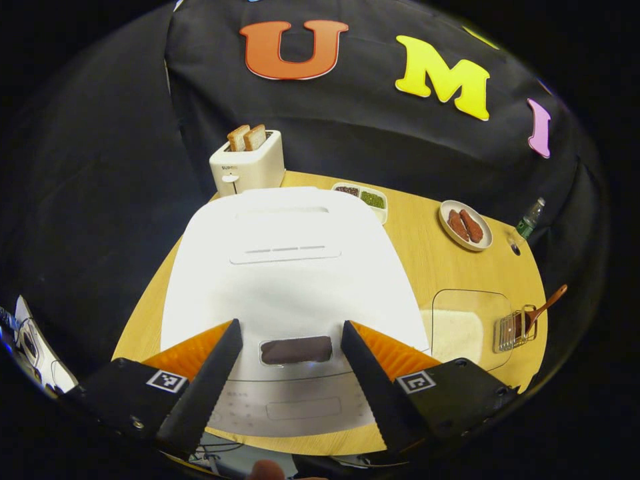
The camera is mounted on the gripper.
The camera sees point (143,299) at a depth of 30.5 cm.
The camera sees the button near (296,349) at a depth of 13.9 cm.
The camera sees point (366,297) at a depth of 17.6 cm.
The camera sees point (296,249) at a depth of 20.3 cm.
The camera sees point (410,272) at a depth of 41.5 cm.
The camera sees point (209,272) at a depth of 17.5 cm.
